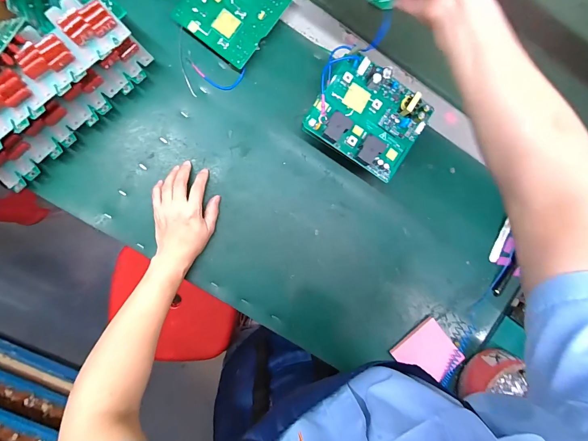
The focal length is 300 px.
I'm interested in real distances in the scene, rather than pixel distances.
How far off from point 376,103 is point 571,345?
29.8 cm

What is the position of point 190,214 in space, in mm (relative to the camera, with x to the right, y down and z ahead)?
(-136, -8, 394)

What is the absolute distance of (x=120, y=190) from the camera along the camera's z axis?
16.37 inches

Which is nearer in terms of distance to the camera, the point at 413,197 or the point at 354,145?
the point at 354,145

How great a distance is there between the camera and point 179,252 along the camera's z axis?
384 mm

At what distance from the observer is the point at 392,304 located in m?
0.471

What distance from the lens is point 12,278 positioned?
1.144 metres

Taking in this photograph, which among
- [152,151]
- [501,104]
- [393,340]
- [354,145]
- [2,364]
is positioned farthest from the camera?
[2,364]

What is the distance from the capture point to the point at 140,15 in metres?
0.415

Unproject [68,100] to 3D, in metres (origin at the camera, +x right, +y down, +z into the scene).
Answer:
(-0.283, -0.150, 0.377)

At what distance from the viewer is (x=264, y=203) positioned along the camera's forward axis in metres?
0.446

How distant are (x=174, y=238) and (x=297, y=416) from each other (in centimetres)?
25.0

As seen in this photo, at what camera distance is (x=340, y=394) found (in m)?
0.282

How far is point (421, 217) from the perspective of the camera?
47.7cm

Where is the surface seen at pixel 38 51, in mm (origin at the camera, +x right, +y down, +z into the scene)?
(-278, -183, 328)

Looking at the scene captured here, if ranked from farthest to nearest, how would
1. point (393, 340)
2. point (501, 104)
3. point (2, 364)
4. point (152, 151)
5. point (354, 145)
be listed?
point (2, 364) > point (393, 340) > point (152, 151) > point (354, 145) > point (501, 104)

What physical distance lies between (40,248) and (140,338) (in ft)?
4.002

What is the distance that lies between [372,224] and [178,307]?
1.622 feet

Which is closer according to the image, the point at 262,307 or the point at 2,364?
the point at 262,307

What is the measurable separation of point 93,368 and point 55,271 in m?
1.222

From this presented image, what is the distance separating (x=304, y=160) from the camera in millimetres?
450

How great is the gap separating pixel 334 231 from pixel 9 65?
0.439 metres

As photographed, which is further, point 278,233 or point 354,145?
point 278,233
